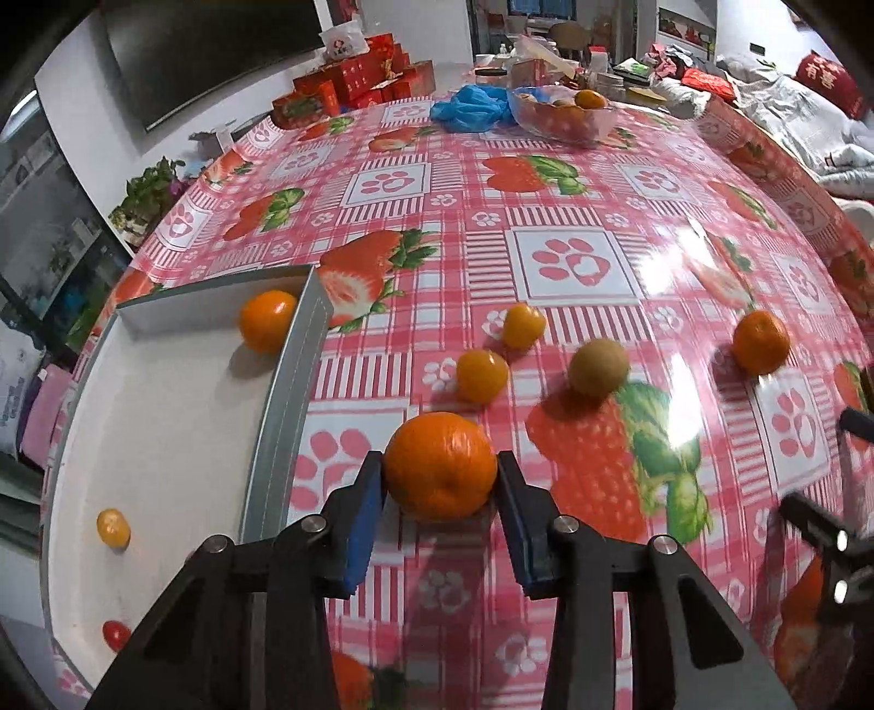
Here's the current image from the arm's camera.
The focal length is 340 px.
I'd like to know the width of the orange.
3.6 cm.

